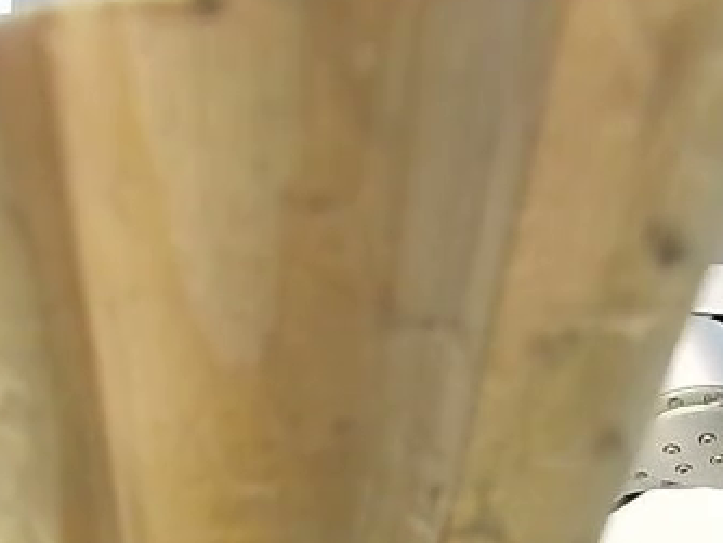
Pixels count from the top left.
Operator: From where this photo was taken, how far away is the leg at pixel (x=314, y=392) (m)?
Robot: About 0.058 m.
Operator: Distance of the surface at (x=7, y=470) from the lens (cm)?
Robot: The surface at (x=7, y=470) sits about 5.6 cm away.
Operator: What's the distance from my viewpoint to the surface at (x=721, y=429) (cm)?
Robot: It's roughly 27.3 cm from the lens.
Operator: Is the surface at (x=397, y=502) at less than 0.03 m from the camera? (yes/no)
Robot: No
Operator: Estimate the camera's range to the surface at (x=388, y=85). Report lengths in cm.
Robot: I'd estimate 5.8 cm.
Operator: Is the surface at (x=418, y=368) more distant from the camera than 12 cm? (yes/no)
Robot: No
